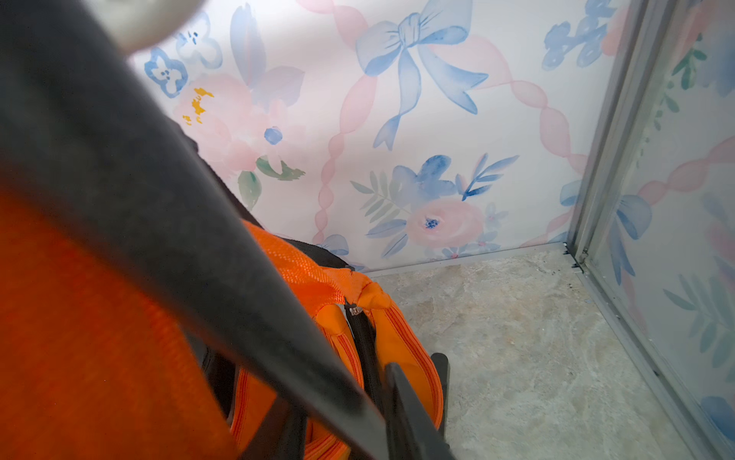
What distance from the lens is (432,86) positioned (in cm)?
36.0

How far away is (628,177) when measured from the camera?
1.194ft

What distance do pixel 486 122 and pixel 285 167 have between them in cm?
33.3

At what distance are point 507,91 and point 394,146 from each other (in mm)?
167

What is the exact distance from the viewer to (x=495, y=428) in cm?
34.4

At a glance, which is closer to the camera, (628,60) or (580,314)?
(628,60)

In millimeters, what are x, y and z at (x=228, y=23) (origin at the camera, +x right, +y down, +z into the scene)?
(-160, -253, 337)

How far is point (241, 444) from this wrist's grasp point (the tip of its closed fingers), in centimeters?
11.8

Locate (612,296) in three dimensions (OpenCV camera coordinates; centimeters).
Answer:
(43.3, 10.1, 42.5)

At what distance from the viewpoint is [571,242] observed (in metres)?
0.480

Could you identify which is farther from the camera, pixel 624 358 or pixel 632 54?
pixel 624 358

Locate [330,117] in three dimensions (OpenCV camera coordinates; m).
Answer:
(-0.032, -0.163, 0.400)

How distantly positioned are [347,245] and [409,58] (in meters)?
0.344

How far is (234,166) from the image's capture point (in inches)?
18.52

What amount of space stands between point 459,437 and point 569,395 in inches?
6.13

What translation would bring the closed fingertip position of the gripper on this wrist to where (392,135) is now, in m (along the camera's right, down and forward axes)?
(0.065, -0.190, 0.313)

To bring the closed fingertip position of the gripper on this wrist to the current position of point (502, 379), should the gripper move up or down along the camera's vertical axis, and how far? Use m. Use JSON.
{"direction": "down", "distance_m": 0.153}

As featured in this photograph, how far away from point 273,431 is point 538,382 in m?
0.440

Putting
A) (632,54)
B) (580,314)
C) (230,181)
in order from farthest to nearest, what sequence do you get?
1. (230,181)
2. (580,314)
3. (632,54)

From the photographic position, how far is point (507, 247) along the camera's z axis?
1.726 feet

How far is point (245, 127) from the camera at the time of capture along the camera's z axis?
0.423 meters

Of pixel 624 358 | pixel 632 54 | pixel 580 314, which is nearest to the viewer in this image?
pixel 632 54

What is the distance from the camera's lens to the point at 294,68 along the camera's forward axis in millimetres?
361

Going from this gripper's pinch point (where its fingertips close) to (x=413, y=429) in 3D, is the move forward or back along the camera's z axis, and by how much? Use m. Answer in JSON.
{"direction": "back", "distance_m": 0.033}

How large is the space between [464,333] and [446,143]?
0.975 ft

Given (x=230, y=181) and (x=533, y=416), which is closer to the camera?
(x=533, y=416)

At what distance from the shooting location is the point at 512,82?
348 mm
